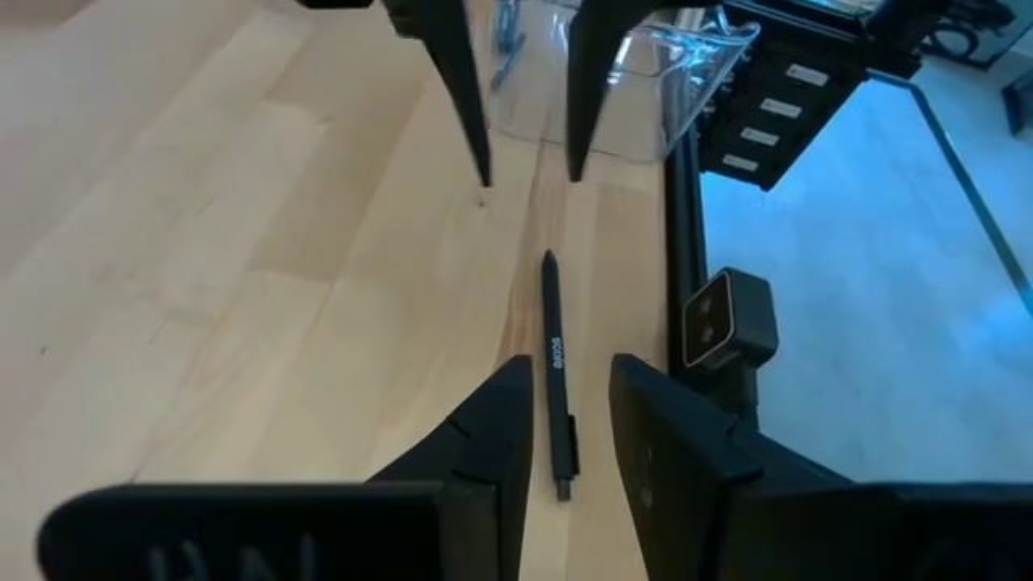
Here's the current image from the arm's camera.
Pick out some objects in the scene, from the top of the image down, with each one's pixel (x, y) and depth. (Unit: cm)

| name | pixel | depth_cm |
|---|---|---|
| clear plastic container | [664, 75] | 36.7 |
| black pen | [564, 446] | 25.6 |

